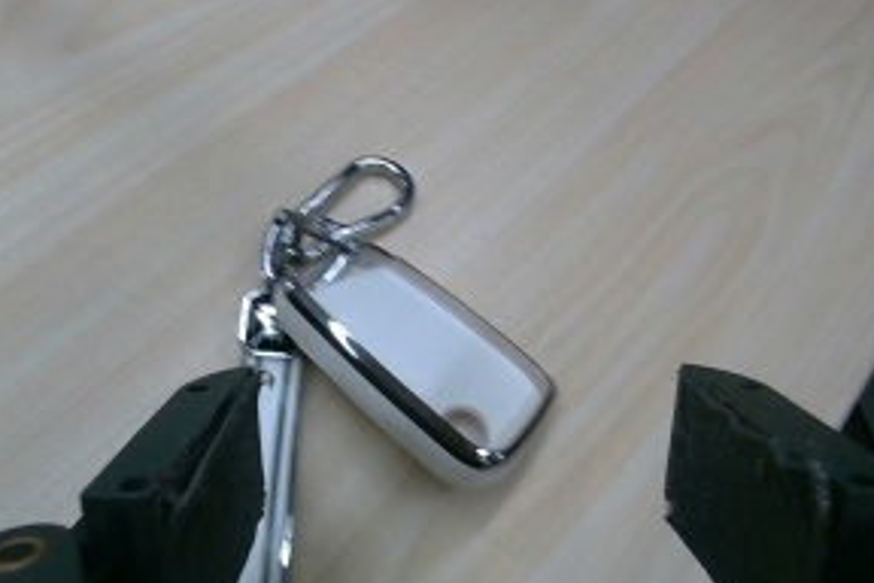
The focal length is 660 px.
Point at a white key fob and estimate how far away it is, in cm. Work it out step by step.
Location: (426, 368)
Opposite edges: (298, 262), (524, 450)
Span in the image = sqrt((524 - 298)^2 + (450 - 262)^2) = 294 px
Actual span: about 7.0 cm
Depth = focal length * actual span / span in the image = 660 * 7.0 / 294 = 15.7 cm
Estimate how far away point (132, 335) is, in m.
0.163
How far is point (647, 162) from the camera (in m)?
0.215
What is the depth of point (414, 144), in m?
0.203
